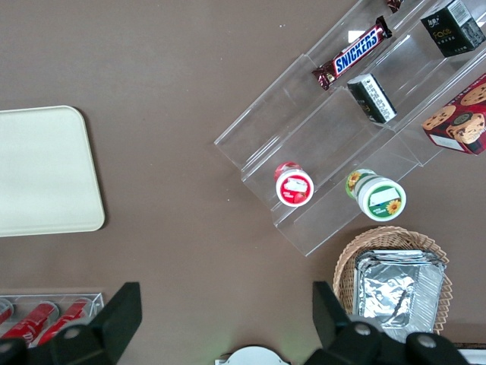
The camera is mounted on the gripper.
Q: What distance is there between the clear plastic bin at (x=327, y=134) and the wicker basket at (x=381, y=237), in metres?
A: I'd say 0.236 m.
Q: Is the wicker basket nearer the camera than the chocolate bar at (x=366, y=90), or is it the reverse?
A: The chocolate bar.
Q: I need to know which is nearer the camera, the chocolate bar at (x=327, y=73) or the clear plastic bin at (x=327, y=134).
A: The chocolate bar sits closer.
